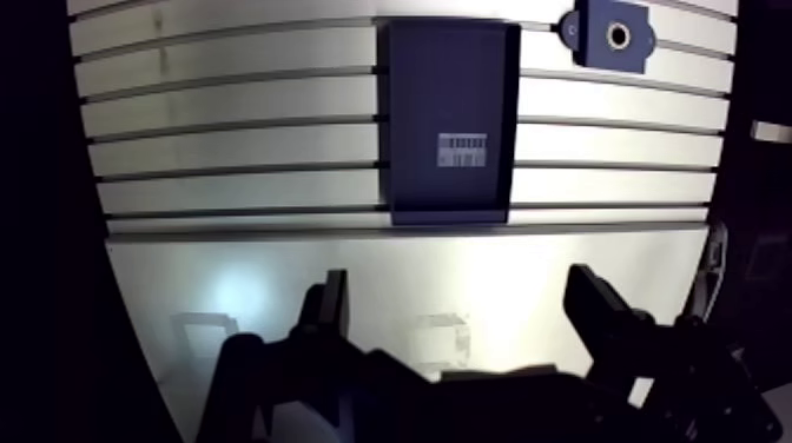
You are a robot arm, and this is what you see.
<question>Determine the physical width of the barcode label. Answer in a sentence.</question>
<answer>I'd put it at 35mm.</answer>
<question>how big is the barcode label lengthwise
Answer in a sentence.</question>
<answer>It comes to about 51mm.</answer>
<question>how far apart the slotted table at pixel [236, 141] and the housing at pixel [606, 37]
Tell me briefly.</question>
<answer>Estimated: 402mm.</answer>
